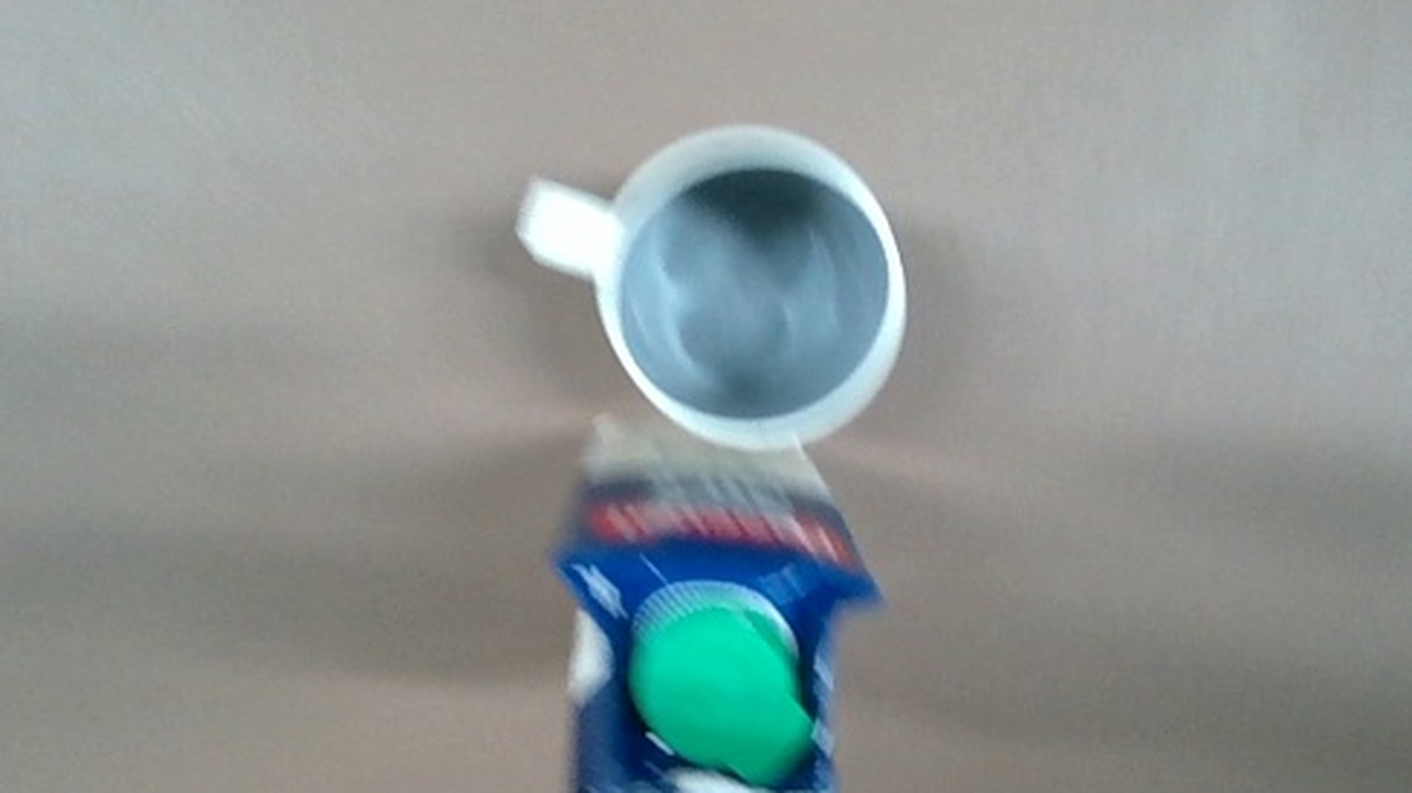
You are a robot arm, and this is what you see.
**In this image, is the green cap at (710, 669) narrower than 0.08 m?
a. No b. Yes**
b.

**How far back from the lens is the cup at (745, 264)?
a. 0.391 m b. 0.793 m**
a.

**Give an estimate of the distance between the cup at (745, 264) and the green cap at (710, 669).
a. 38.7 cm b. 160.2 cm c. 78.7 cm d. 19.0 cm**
d.

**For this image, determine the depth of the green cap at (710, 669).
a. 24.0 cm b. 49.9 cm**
a.

